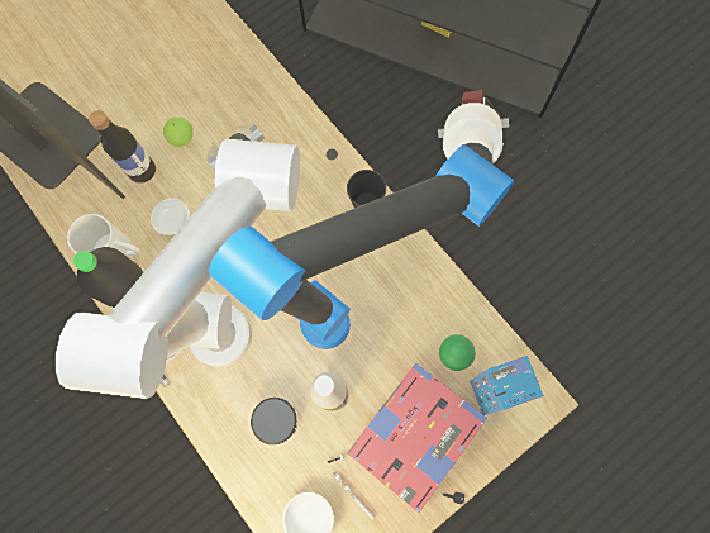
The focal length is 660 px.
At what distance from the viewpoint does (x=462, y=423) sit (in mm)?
1180

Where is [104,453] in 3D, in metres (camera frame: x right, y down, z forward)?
(-0.709, 0.530, 1.881)

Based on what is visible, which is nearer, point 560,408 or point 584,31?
point 560,408

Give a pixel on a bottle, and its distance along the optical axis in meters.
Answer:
[123,148], 1.235 meters

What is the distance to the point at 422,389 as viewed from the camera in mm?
1197

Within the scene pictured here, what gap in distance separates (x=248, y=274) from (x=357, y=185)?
2.129ft

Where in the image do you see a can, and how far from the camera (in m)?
(274,420), 1.209 m

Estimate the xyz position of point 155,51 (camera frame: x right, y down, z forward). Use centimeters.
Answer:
(-44.3, -47.7, 145.6)

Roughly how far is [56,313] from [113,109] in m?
0.834

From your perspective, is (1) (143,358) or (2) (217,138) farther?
(2) (217,138)

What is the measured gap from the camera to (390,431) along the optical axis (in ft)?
3.871

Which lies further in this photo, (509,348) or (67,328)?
(509,348)

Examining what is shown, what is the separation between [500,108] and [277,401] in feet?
4.344

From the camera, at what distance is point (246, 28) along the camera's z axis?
4.802ft

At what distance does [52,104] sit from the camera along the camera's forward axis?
1.418 m

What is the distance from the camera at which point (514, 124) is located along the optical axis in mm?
2104

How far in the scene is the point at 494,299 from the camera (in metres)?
1.962

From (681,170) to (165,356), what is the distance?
1.793 meters

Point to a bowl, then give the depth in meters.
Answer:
(170,215), 1.350 meters

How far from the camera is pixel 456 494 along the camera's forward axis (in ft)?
3.931

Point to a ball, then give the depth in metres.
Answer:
(457, 352), 1.200 metres
